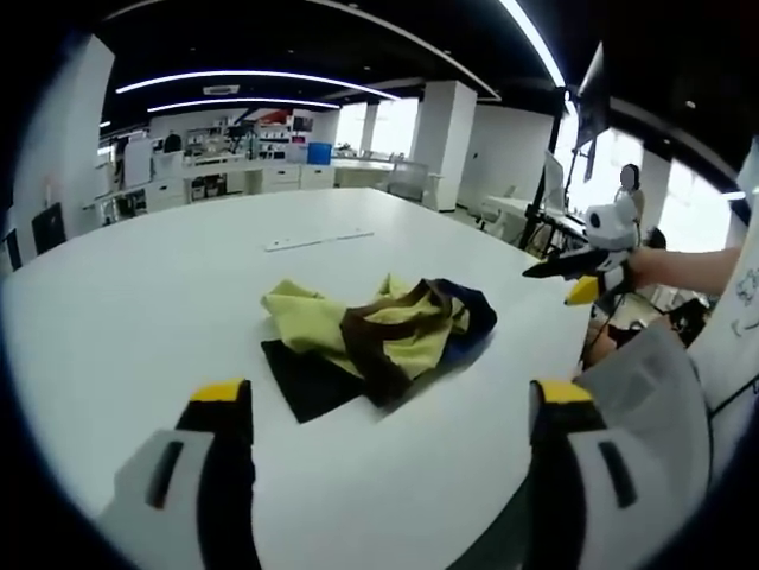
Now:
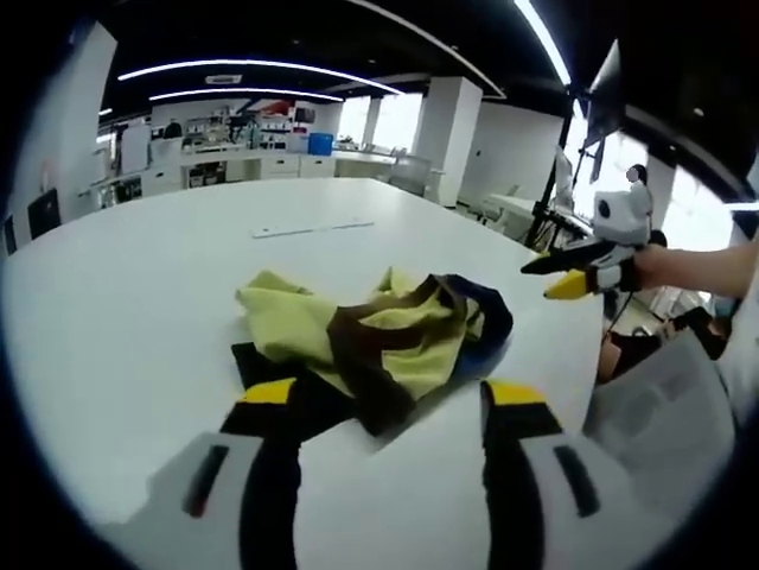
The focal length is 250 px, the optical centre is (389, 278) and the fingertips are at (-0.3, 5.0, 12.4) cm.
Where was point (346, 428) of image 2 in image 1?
[356, 402]
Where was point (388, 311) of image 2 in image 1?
[387, 310]
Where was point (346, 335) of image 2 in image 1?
[355, 329]
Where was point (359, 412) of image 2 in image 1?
[366, 390]
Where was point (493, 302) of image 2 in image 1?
[477, 301]
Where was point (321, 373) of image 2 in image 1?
[335, 360]
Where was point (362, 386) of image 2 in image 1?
[368, 369]
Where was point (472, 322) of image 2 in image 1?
[458, 317]
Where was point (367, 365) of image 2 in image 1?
[371, 352]
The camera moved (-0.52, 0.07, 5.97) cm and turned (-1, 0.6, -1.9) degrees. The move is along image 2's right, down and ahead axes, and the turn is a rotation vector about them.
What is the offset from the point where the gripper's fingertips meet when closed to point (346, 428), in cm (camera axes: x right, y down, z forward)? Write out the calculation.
Same point in image 1: (356, 402)
Lens distortion: too large to triangulate
Depth by eye ≈ 17.9 cm
Right of the camera ≈ -3.5 cm
Down from the camera ≈ 12.4 cm
From the fingertips = (right, down, depth) - fingertips = (-3.5, 12.4, 17.9) - (-0.3, 5.0, 12.4) = (-3.2, 7.4, 5.5) cm
Is that point where the fingertips would close? no
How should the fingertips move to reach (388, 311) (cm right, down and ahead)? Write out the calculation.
Same point in image 1: (387, 310)
Lens distortion: small
Without the rotation = (387, 310) rotated by (1, -0.6, 1.9) degrees = (383, 305)
Parallax in y = 305 - 311 = -6 px, too small to triangulate
Depth by eye ≈ 24.0 cm
Right of the camera = (x - centre x) * depth / focal length = (388 - 389) * 24.0 / 250 = -0.1 cm
Down from the camera = (y - centre y) * depth / focal length = (311 - 278) * 24.0 / 250 = 3.2 cm
From the fingertips = (right, down, depth) - fingertips = (-0.1, 3.2, 24.0) - (-0.3, 5.0, 12.4) = (0.2, -1.8, 11.6) cm
Is that point where the fingertips would close? no
